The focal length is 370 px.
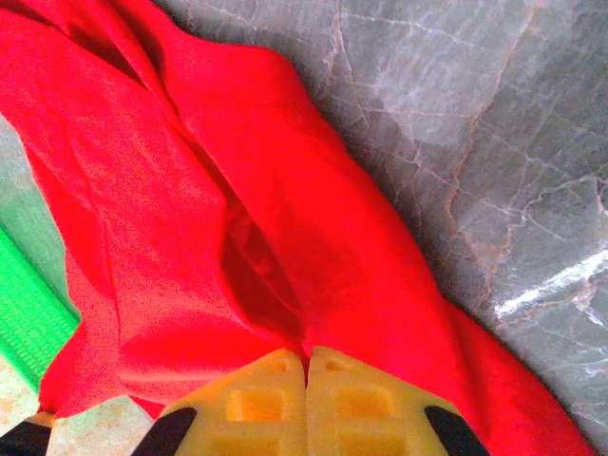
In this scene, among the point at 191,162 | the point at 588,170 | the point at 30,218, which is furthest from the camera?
the point at 30,218

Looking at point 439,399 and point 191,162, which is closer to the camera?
point 439,399

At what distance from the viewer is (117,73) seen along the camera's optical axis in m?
0.15

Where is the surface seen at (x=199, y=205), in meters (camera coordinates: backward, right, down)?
(-0.146, -0.043, -0.008)

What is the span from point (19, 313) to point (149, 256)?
53.0 centimetres

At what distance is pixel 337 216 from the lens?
0.12 metres

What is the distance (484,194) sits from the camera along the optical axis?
0.11 meters

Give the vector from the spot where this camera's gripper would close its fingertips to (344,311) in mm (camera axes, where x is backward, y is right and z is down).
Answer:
(-35, 12, -5)

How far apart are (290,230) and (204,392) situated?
6.5 cm

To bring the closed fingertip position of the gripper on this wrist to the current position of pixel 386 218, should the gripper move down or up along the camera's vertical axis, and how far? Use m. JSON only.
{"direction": "up", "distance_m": 0.037}

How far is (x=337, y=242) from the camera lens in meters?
0.12

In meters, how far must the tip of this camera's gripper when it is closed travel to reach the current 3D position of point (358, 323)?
0.04

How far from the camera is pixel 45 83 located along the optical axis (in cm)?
16.2

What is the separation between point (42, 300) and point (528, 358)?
67.2 centimetres

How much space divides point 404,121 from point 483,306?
0.07 m

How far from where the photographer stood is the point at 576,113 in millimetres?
85

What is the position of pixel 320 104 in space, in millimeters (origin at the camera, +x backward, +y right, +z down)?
(-125, 4, -41)

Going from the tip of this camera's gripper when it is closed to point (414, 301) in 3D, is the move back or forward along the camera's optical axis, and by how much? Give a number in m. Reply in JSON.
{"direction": "forward", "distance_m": 0.025}

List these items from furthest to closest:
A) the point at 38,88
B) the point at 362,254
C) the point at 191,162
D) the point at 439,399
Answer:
1. the point at 38,88
2. the point at 191,162
3. the point at 362,254
4. the point at 439,399

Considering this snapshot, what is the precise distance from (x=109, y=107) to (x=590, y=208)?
170 millimetres

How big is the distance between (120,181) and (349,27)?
118 mm

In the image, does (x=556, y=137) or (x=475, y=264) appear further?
(x=475, y=264)

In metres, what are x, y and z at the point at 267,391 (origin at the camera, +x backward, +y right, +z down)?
(-0.071, -0.008, 0.032)

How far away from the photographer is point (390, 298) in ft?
0.40

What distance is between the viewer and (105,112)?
0.503ft

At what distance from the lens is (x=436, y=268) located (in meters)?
0.13

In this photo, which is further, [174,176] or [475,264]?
[174,176]
